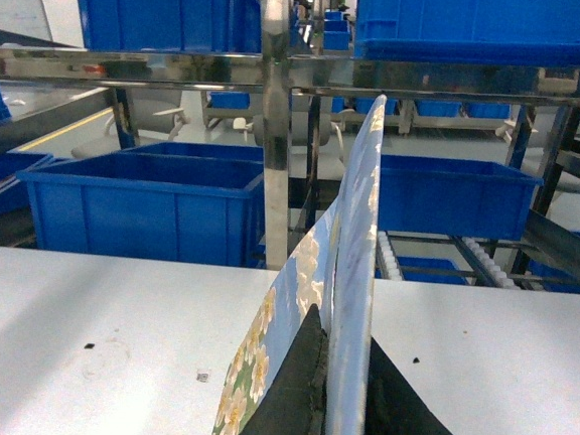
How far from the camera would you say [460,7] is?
1.614ft

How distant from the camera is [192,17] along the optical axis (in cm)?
81.9

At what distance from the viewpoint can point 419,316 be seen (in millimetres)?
593

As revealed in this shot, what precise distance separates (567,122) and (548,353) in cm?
86.2

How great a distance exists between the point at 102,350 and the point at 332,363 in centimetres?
54.5

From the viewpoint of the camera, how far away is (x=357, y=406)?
69mm

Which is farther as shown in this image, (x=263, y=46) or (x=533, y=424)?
(x=263, y=46)

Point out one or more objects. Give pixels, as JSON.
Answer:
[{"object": "flower gift bag", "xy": [353, 276]}]

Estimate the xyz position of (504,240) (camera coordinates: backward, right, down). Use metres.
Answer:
(-1.127, 0.611, 0.065)

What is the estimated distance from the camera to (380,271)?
93.3 centimetres

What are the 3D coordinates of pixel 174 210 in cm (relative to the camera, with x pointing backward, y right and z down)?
(-75.8, -21.6, -1.2)

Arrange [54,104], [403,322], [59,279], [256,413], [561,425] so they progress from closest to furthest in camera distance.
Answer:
[256,413] → [561,425] → [403,322] → [59,279] → [54,104]

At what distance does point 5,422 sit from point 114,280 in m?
0.258

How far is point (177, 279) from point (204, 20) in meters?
0.526

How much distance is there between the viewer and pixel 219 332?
56.4cm

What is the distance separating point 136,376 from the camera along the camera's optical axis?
497 mm

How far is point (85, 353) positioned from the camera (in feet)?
1.732

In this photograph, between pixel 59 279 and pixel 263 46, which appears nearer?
pixel 263 46
